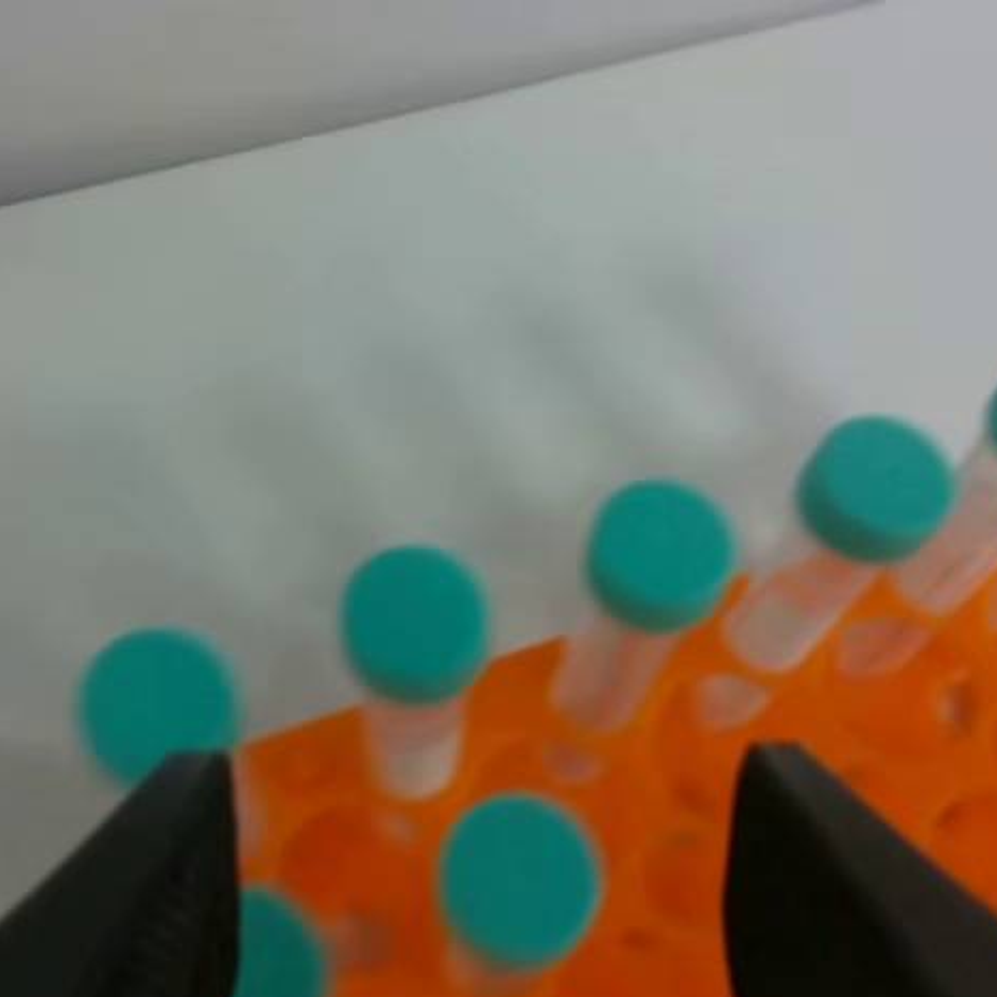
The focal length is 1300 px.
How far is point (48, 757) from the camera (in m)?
0.29
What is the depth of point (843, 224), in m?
0.38
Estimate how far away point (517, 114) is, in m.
0.39
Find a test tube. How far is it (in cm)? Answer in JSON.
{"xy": [412, 631], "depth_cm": 17.7}
